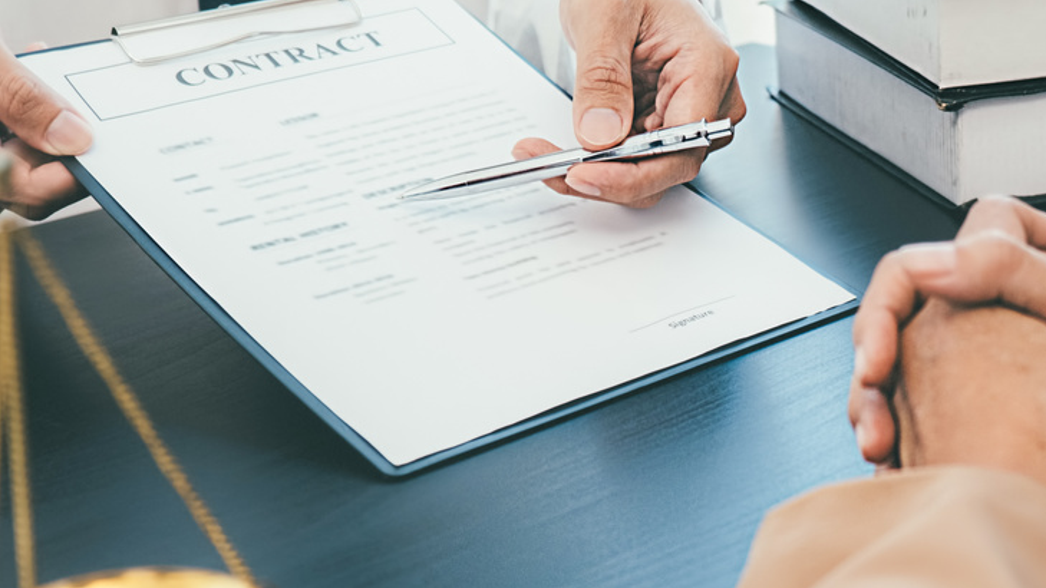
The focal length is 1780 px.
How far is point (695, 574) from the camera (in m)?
0.57
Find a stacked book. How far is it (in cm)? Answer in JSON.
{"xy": [1042, 38], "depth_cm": 77.8}
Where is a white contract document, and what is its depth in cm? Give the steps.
Pixel: (389, 264)
Opposite edges: (32, 63), (827, 314)
Span in pixels = sqrt((827 - 32)^2 + (314 - 63)^2) = 834 px
Physical span: about 34.2 cm
Depth = focal length * physical span / span in pixels = 1780 * 34.2 / 834 = 73.0 cm
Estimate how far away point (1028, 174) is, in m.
0.81
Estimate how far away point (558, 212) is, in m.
0.77
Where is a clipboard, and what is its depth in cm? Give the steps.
Pixel: (316, 19)
Opposite edges: (29, 55), (632, 390)
Span in pixels = sqrt((632 - 29)^2 + (390 - 55)^2) = 690 px
Physical span: about 30.8 cm
Depth = focal length * physical span / span in pixels = 1780 * 30.8 / 690 = 79.5 cm
